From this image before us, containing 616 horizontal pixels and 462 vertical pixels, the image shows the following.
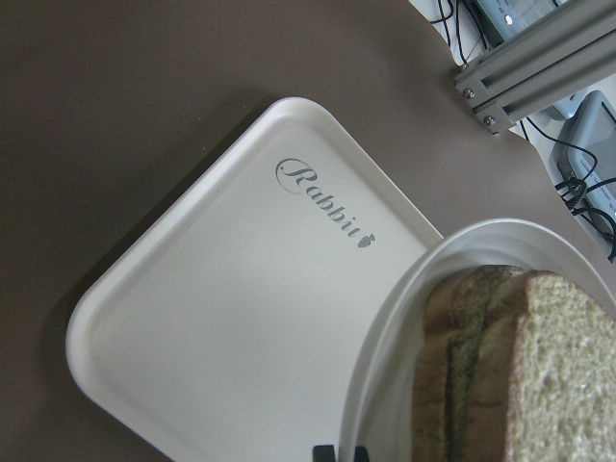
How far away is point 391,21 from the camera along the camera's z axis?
399 millimetres

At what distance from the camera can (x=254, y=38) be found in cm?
31.8

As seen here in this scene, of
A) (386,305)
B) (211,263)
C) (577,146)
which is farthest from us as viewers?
(577,146)

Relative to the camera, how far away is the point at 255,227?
282 millimetres

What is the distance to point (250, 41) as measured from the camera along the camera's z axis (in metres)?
0.315

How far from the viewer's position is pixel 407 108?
1.258 feet

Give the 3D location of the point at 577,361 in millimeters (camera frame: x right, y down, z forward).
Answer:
(94, 45, 156)

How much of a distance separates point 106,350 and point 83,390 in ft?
0.067

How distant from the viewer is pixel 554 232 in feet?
1.482

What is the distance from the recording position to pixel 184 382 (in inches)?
9.43

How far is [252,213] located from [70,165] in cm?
10.4

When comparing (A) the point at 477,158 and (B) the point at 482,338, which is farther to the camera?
(A) the point at 477,158

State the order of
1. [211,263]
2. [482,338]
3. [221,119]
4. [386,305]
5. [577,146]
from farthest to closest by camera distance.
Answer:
[577,146]
[221,119]
[211,263]
[386,305]
[482,338]

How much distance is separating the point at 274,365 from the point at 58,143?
0.563 feet

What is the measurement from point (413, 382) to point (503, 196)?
301 mm

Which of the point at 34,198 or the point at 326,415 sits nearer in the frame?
the point at 34,198

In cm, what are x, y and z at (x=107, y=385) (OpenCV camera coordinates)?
(-9.8, 7.4, 21.7)

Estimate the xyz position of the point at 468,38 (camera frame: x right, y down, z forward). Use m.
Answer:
(0.233, -0.285, 0.652)

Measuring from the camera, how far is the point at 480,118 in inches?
16.87

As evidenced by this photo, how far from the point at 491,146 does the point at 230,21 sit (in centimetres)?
26.7

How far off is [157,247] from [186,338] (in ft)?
0.171

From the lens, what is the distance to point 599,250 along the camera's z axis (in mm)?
490
